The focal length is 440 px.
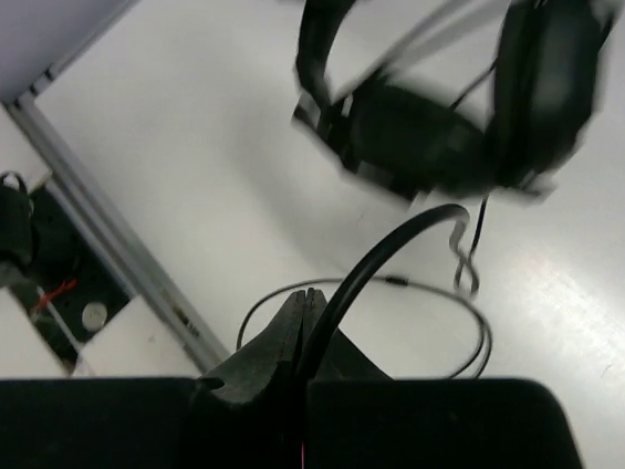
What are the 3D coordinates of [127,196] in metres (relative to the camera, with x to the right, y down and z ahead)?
(-0.213, -0.044, 0.508)

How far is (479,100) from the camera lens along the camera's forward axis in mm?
440

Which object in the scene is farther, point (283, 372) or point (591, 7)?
point (591, 7)

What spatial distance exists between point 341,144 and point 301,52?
72mm

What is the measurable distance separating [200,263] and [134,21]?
0.347 meters

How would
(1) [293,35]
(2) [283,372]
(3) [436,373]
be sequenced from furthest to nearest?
(1) [293,35] → (3) [436,373] → (2) [283,372]

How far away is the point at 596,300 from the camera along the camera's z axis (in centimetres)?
36.8

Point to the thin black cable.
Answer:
(382,257)

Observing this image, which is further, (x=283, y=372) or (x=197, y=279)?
(x=197, y=279)

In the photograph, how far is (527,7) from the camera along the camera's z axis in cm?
19.9

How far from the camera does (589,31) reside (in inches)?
7.40

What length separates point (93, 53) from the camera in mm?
577

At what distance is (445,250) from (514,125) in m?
0.218

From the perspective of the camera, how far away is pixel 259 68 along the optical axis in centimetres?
51.1

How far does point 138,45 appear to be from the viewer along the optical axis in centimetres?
56.2

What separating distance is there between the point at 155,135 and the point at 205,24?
155mm

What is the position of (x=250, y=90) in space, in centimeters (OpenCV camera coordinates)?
(-7.1, -16.6, 50.6)

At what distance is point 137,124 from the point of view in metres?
0.531
